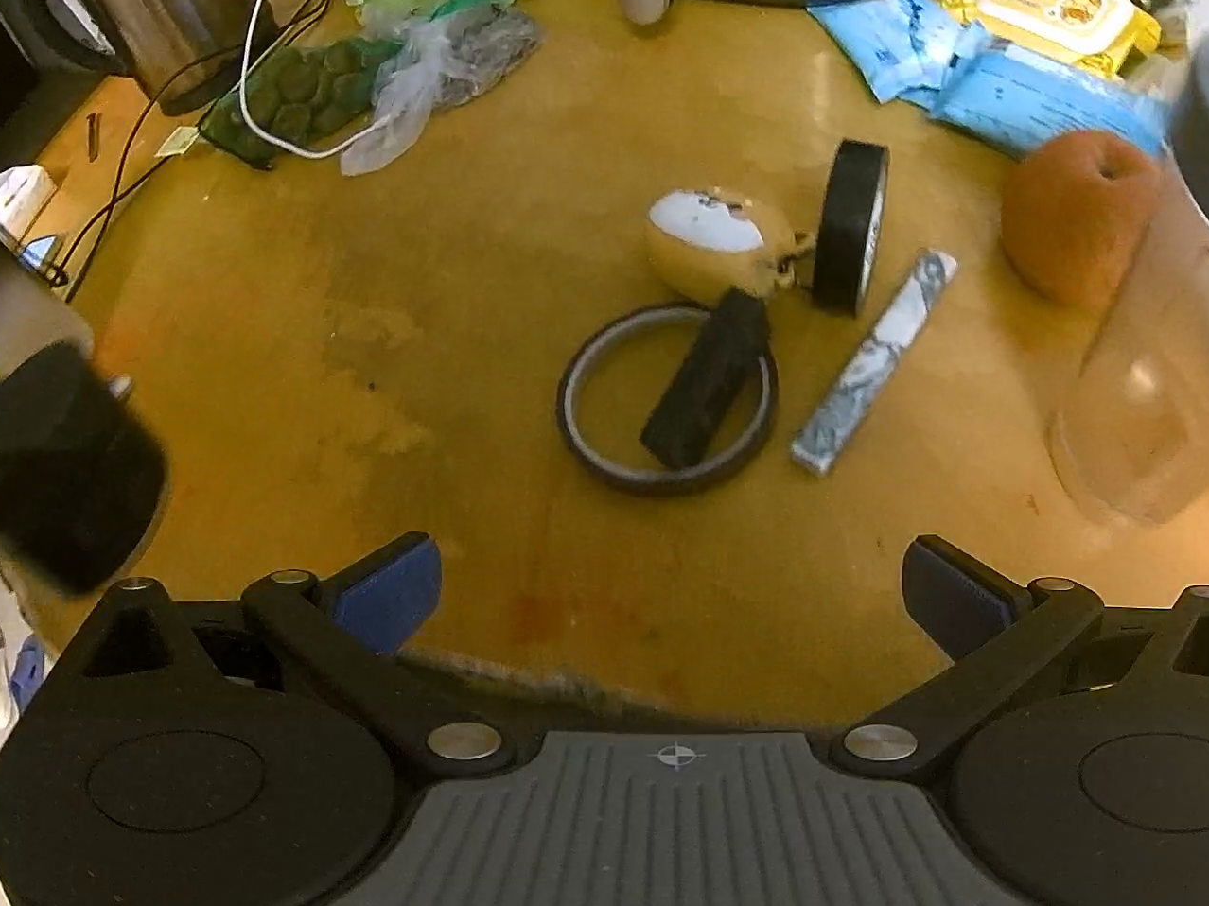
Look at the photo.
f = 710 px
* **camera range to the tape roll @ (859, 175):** 248 mm
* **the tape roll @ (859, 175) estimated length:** 66 mm
